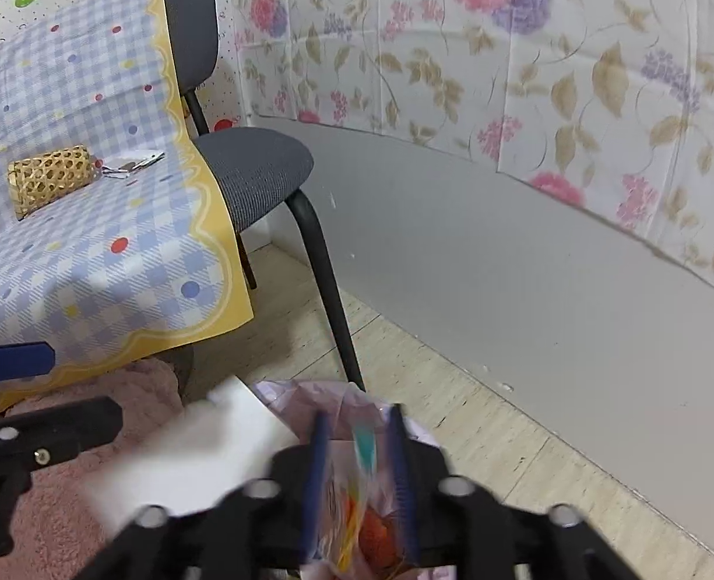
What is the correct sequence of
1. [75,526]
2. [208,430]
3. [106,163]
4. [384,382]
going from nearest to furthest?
1. [75,526]
2. [208,430]
3. [106,163]
4. [384,382]

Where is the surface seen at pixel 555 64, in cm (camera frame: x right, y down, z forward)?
(21.9, -26.1, 29.9)

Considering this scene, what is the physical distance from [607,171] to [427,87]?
0.265 metres

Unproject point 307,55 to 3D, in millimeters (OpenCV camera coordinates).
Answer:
(-91, -448, 573)

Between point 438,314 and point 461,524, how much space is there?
24.26 inches

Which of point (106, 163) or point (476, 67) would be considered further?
point (106, 163)

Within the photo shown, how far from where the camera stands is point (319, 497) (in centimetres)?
7.5

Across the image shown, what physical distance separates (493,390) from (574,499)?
26.7cm

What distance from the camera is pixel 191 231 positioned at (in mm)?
243

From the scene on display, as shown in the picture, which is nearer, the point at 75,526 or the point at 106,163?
the point at 75,526

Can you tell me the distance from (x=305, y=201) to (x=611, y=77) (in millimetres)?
350

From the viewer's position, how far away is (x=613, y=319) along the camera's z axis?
1.265ft

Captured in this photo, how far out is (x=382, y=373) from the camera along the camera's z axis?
695mm

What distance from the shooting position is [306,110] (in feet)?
2.164

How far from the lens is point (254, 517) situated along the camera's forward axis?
0.064m

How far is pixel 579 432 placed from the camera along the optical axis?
0.501 metres

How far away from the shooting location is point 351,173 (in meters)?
0.661

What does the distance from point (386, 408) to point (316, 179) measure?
566 mm

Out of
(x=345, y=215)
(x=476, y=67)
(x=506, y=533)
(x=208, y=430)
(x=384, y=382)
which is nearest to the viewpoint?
(x=506, y=533)

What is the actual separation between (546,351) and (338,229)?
0.491m

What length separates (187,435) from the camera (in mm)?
301

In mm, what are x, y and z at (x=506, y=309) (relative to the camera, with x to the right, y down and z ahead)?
(235, 27, 530)

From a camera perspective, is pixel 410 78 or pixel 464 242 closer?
pixel 410 78
